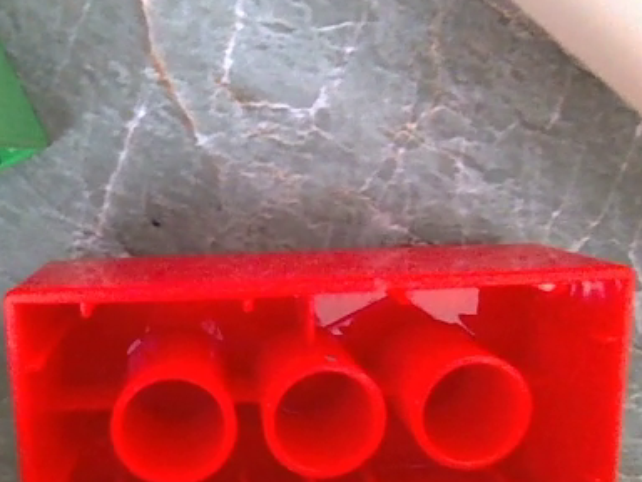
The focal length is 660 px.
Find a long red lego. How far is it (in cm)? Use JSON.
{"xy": [266, 410], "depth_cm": 6.9}
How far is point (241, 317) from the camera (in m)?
0.08
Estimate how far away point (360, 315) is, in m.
0.08
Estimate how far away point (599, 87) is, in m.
0.09
